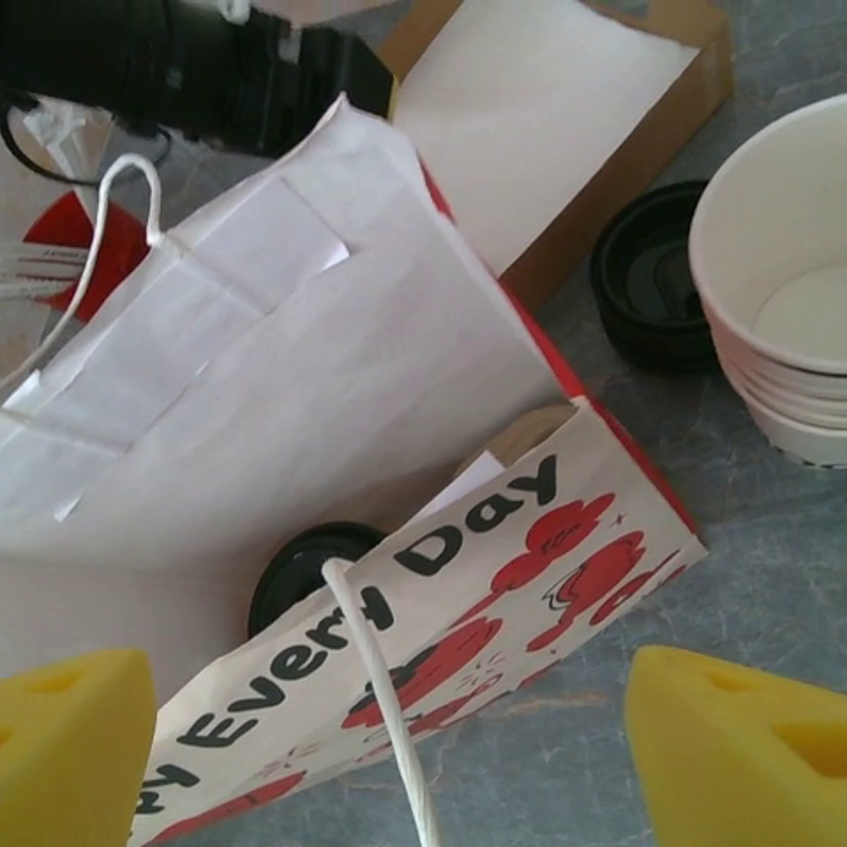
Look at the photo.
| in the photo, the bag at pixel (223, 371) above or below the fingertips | above |
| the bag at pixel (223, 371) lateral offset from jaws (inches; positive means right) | -2.3 |
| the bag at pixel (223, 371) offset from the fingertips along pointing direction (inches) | 6.3 |
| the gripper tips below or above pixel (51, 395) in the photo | below |
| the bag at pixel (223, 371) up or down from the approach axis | down |
